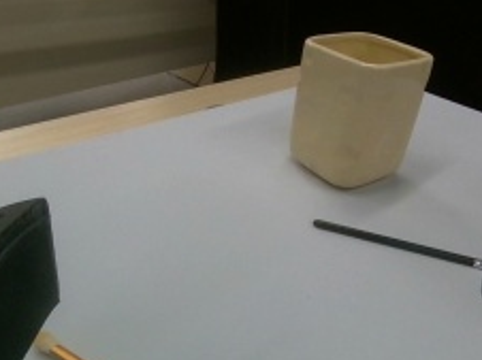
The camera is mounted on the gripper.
**The cup at [363, 71] — real length, in mm? Answer in a sentence.**
In real life, the cup at [363, 71] is about 137 millimeters long.

**Do you know how wide the cup at [363, 71] is, in mm? Answer in a sentence.**
To fit around the cup at [363, 71], the fingers should spread 97 millimeters.

